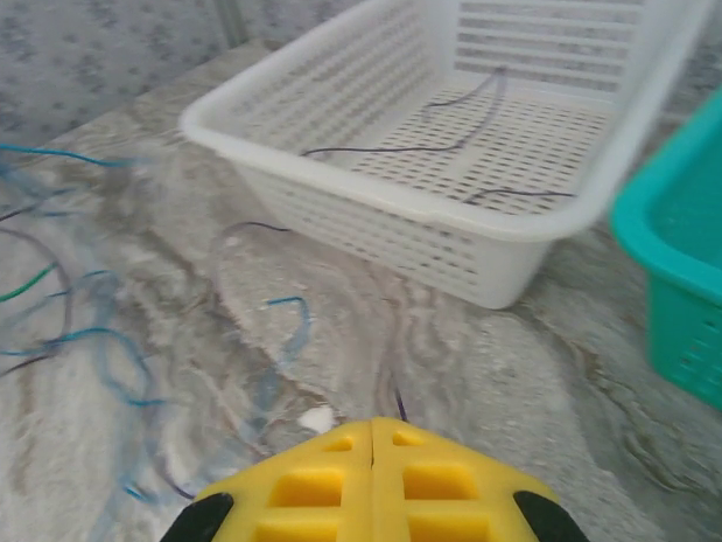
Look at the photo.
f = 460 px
In camera coordinates, pixel (679,140) has a depth of 20.4 centimeters.
In this image, the depth of pixel (355,182) is roughly 21.7 centimeters.
Between pixel (385,206) and pixel (475,189), the greater distance from the camera belongs to pixel (475,189).
From where the picture was taken, pixel (96,501) is about 23.5 centimeters away.
In the depth comparison of pixel (92,430) and pixel (156,512), the closer one is pixel (156,512).
Pixel (96,501) and pixel (156,512) sit about 3.6 centimeters from each other.
